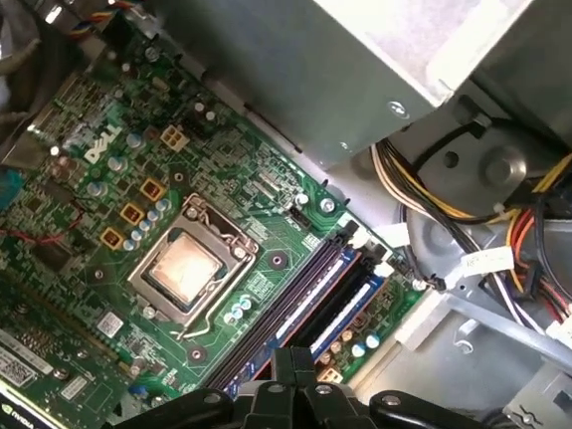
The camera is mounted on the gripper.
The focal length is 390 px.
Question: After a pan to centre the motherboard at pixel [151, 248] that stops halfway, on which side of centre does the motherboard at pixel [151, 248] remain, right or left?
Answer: left

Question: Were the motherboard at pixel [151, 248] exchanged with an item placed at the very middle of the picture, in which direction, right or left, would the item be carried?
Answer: left

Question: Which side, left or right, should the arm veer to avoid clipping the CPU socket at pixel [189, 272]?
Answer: right

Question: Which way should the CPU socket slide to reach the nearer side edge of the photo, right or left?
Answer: left

